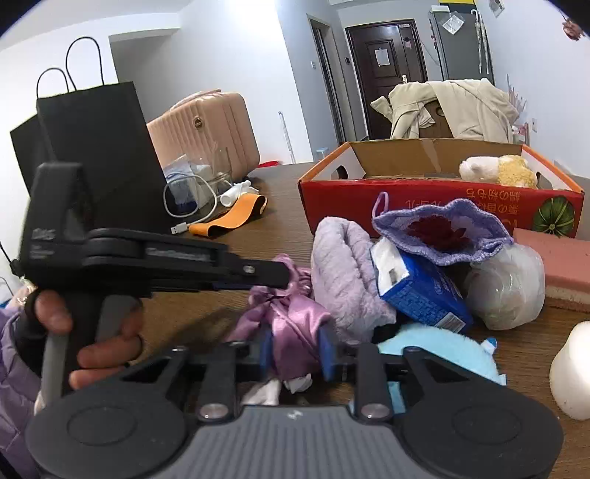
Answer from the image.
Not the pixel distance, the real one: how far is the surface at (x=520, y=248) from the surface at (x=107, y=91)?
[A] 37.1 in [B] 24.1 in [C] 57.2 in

[B] 24.1 in

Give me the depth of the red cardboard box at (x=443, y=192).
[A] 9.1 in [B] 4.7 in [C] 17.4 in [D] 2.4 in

[A] 9.1 in

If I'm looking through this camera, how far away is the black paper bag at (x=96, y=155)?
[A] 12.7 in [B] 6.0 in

[A] 12.7 in

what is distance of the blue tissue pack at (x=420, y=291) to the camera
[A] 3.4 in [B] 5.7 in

[B] 5.7 in

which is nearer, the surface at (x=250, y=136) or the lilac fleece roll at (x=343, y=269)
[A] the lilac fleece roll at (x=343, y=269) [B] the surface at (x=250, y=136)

[A] the lilac fleece roll at (x=343, y=269)

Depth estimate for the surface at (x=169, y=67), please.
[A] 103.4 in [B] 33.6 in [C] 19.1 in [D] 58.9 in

[A] 103.4 in

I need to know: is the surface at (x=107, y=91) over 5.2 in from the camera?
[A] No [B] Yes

[B] Yes

